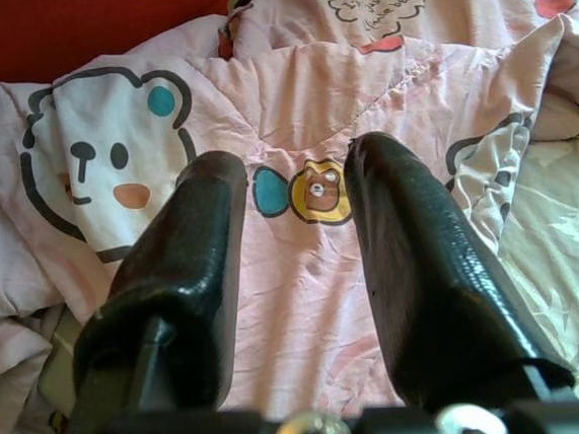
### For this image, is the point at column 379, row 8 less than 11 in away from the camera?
Nope

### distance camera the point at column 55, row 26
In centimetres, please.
Estimated at 40.2 cm.

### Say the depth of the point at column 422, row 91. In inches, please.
Close to 17.3 in.

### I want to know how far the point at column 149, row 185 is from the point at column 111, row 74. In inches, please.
approx 4.8 in

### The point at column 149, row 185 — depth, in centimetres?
Estimated at 35.9 cm.

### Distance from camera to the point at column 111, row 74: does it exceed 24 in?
Nope

